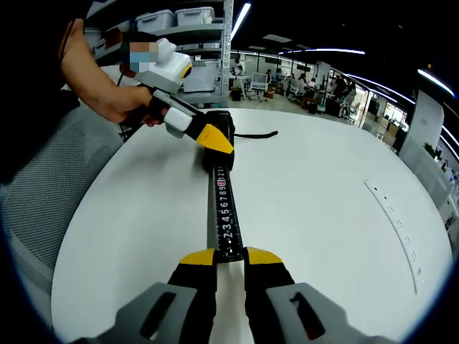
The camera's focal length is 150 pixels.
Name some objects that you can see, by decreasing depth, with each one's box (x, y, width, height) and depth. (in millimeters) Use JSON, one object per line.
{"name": "white office chair", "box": [280, 77, 9, 20], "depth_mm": 4343}
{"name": "white office chair", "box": [288, 80, 18, 22], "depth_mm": 3917}
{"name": "white office chair", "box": [345, 102, 16, 21], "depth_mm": 3588}
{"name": "white office chair", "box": [339, 95, 16, 22], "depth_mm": 3561}
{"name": "white office chair", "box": [248, 73, 20, 29], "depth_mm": 3420}
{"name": "gray metal shelf", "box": [178, 48, 44, 7], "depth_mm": 1517}
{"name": "gray metal shelf", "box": [176, 88, 46, 16], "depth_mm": 907}

